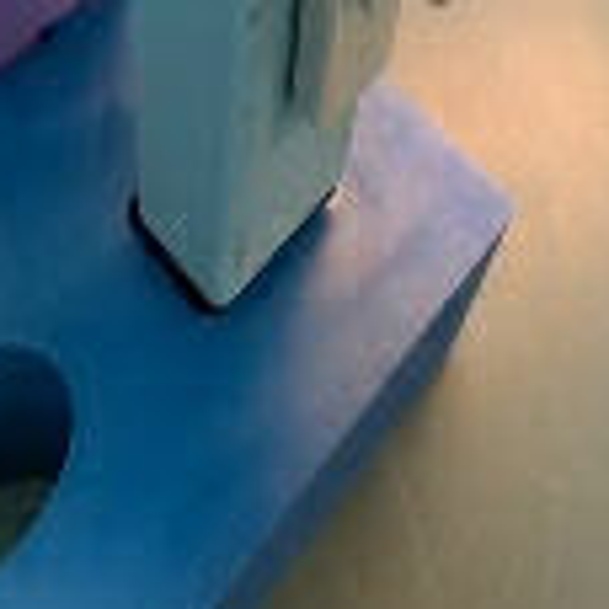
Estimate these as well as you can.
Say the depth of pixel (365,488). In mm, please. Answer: 215
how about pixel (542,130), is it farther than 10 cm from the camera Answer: Yes.
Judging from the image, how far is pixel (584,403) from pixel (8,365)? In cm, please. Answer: 15.2
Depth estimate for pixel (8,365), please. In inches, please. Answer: 6.4
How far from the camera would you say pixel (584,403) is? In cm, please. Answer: 23.6
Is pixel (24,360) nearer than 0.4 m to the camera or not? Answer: Yes.
